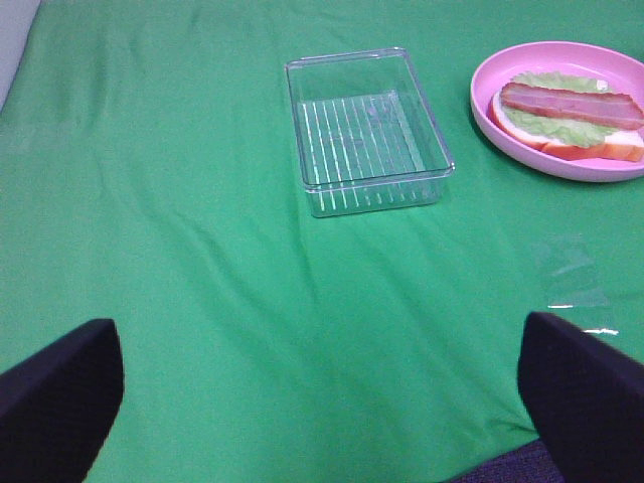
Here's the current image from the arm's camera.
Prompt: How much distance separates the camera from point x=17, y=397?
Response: 8.2 centimetres.

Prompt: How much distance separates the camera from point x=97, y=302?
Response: 41.0 centimetres.

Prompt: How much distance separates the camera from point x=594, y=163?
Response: 47.7 centimetres.

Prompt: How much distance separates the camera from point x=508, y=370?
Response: 36.1 centimetres.

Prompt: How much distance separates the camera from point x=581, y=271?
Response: 41.3 centimetres.

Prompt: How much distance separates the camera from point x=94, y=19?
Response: 69.5 centimetres.

